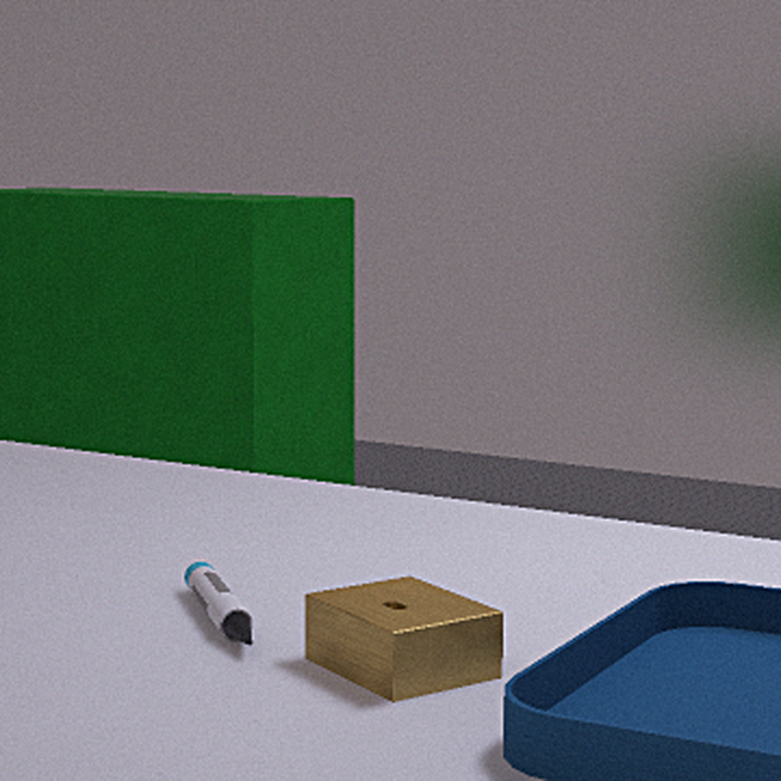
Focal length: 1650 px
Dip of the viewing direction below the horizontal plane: 8 deg
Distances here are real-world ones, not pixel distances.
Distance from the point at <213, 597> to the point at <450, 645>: 0.134m
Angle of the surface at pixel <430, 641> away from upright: 0 deg
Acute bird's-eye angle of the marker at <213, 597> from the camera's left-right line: 73 deg
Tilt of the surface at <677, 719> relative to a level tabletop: 0 deg
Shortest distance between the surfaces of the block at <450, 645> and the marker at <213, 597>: 0.021m
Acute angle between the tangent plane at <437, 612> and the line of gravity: 89 deg
